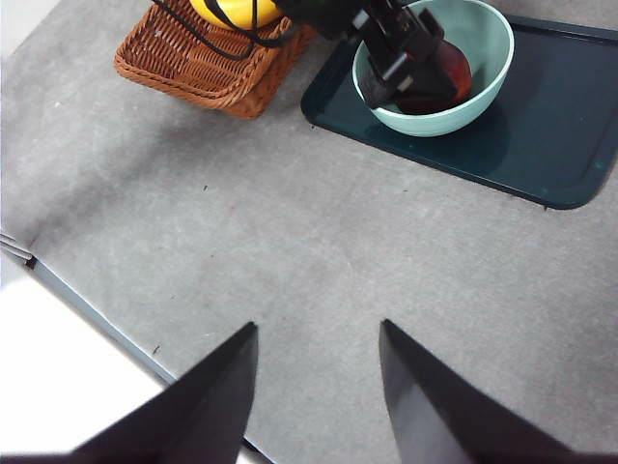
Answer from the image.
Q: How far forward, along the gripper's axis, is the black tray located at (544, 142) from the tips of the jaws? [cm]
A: 23.1 cm
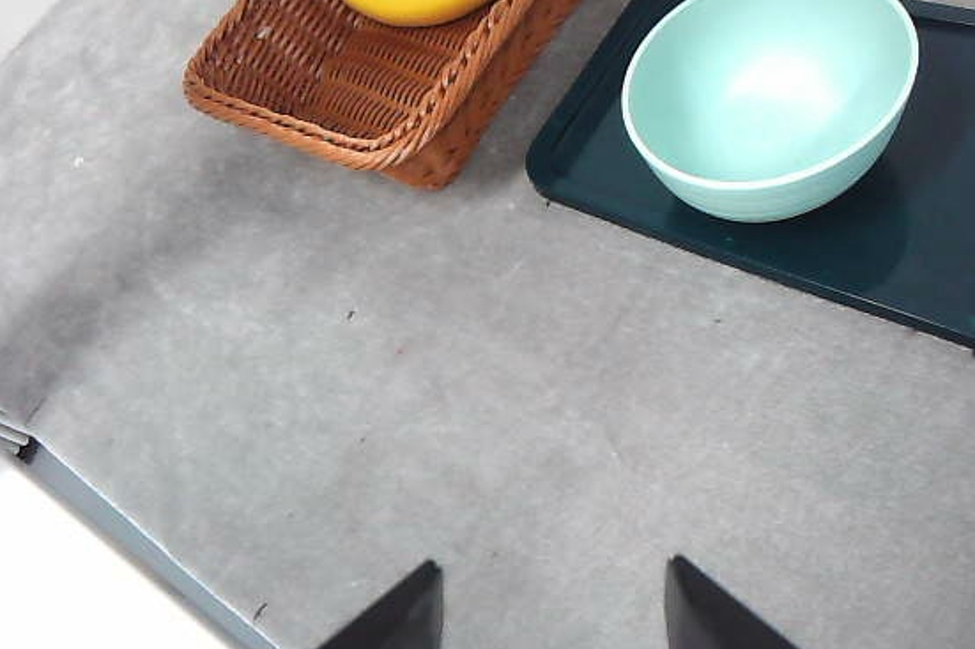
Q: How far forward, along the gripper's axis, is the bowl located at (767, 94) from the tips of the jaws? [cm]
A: 31.0 cm
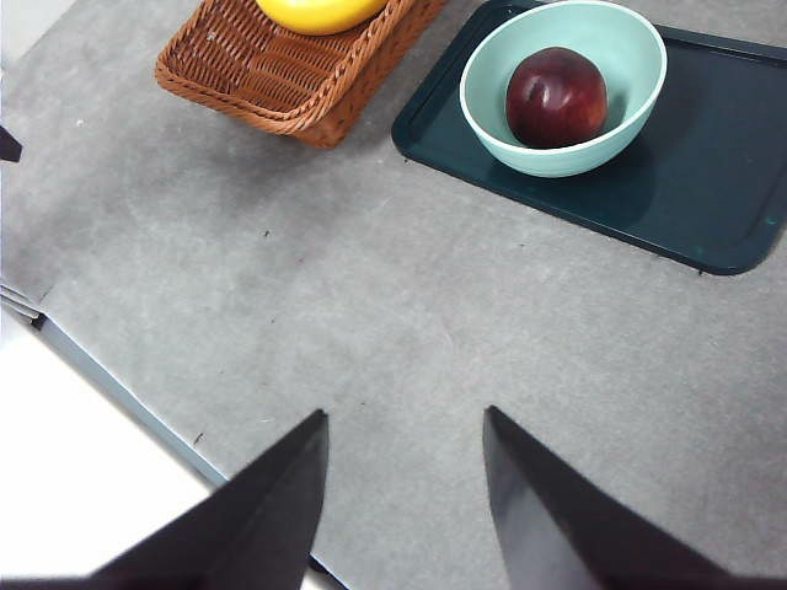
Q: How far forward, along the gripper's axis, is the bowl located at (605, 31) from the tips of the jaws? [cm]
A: 28.7 cm
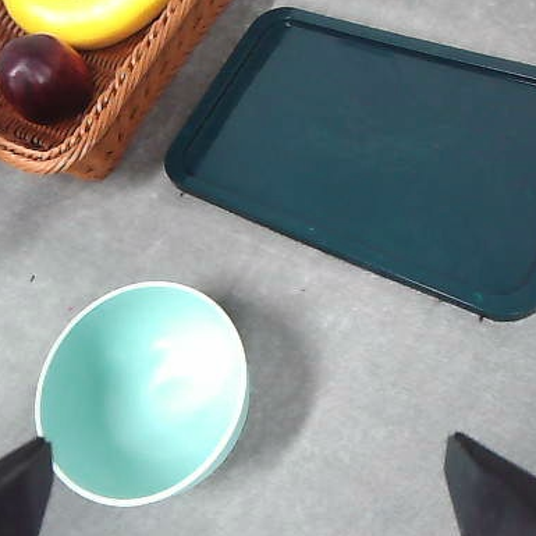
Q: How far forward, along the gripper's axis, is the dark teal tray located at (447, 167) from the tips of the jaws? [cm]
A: 28.7 cm
